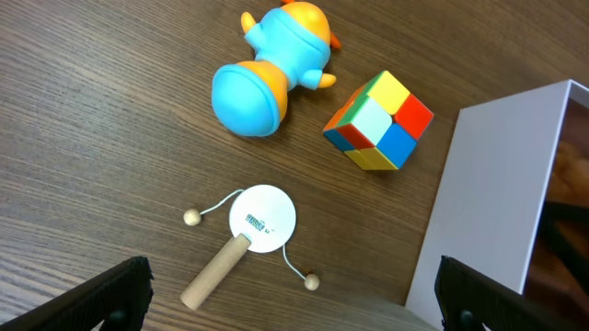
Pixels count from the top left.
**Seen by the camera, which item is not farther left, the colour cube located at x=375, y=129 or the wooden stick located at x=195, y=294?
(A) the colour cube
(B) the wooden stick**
(A)

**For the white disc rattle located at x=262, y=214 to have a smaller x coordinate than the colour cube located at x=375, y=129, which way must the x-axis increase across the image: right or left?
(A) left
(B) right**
(B)

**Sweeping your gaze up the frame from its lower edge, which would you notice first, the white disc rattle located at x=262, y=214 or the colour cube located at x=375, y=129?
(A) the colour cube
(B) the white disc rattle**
(B)

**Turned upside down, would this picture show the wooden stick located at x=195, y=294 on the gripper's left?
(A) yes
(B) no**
(B)

